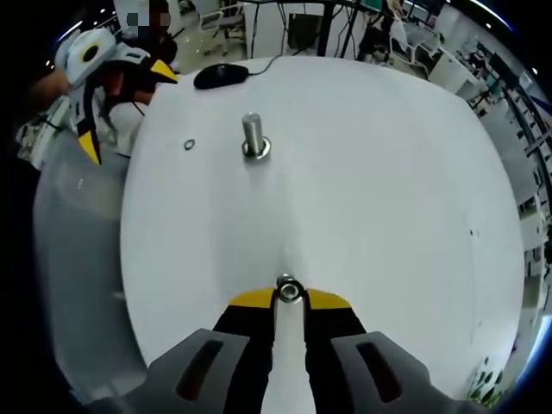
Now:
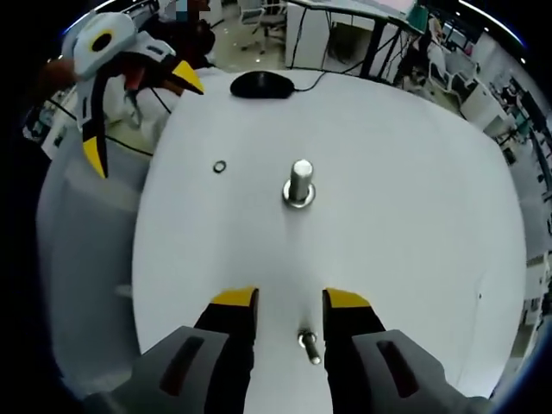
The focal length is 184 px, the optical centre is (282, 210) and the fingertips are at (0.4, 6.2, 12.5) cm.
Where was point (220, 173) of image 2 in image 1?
[190, 150]
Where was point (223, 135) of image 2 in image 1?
[191, 120]
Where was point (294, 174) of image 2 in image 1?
[245, 125]
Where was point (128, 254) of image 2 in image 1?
[116, 251]
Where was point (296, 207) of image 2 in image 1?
[256, 159]
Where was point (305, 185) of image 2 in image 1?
[259, 136]
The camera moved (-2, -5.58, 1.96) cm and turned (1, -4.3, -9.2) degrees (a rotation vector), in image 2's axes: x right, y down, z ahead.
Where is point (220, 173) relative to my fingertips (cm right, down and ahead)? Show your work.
Same point in image 1: (190, 150)
Lens distortion: too large to triangulate
Estimated depth ≈ 22.4 cm
Right of the camera ≈ -8.1 cm
Down from the camera ≈ -4.8 cm
Offset = (right, down, depth) - fingertips = (-8.1, -4.8, 22.4) - (0.4, 6.2, 12.5) = (-8.5, -11.0, 9.9) cm
Between the fingers? no
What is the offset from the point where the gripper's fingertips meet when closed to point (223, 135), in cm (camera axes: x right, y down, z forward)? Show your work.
Same point in image 1: (191, 120)
Lens distortion: too large to triangulate
Estimated depth ≈ 24.4 cm
Right of the camera ≈ -8.7 cm
Down from the camera ≈ -11.0 cm
Offset = (right, down, depth) - fingertips = (-8.7, -11.0, 24.4) - (0.4, 6.2, 12.5) = (-9.1, -17.2, 11.9) cm
Between the fingers? no
